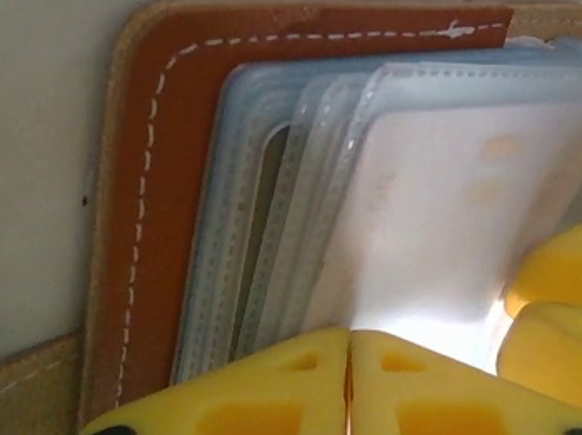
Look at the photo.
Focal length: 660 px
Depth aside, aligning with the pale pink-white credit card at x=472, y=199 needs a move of 0.7 inches right and 0.8 inches up.
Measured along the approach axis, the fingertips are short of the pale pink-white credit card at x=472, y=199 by 0.5 inches.
